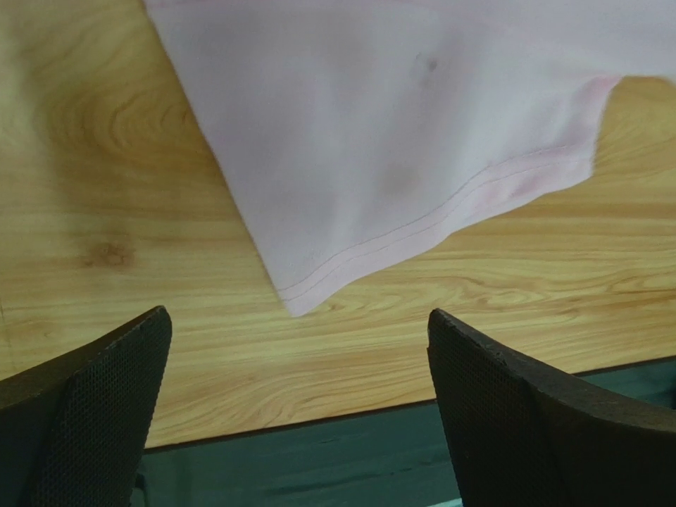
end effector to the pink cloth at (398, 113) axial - 72 millimeters
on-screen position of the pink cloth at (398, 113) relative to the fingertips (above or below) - above
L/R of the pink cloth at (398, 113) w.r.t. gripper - right
